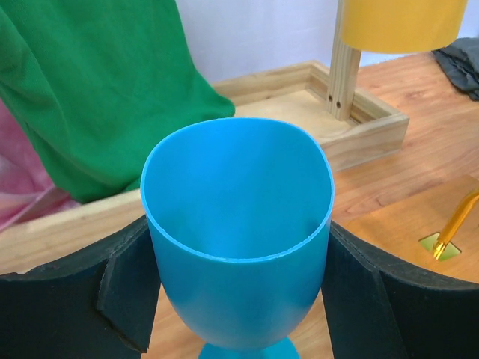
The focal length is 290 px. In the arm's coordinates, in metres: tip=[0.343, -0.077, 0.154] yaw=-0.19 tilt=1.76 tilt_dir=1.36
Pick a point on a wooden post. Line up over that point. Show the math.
Wooden post: at (345, 59)
Spot straight below the gripper: (248, 259)
Gap right in the picture: about 0.135 m
Gap up in the picture: about 0.322 m
Picture right, in the arm's axes = (cos(yaw), sin(yaw)) = (cos(-0.19), sin(-0.19)) = (0.982, -0.189)
Picture up, in the arm's axes = (-sin(yaw), cos(yaw)) = (0.189, 0.982)
Move = gap right * picture right + gap up * picture up = 0.135 * (0.982, -0.189) + 0.322 * (0.189, 0.982) = (0.193, 0.291) m
Target = tip + move = (0.343, -0.077) + (0.193, 0.291) = (0.536, 0.214) m
Length of the move = sqrt(0.193^2 + 0.291^2) = 0.349 m
Lined up to begin with (within 0.02 m)? 0.349 >= 0.02, so no
